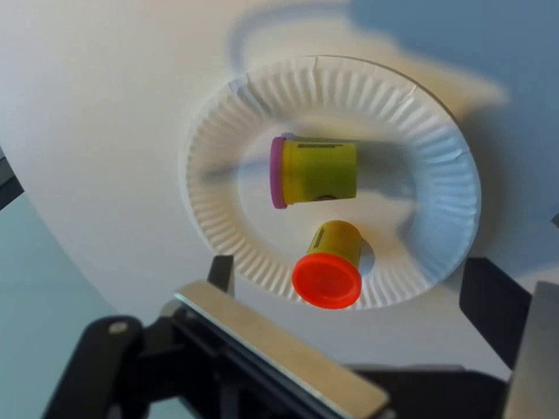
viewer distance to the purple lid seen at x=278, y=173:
0.270 metres
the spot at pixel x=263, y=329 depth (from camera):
0.095 metres
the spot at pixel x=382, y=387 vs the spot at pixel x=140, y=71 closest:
the spot at pixel x=382, y=387
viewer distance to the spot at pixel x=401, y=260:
0.336 metres
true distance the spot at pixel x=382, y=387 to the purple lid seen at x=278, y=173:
0.197 metres
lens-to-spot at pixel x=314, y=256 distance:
0.299 metres
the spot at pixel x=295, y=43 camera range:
0.269 metres
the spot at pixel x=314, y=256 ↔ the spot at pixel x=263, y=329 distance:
0.205 metres
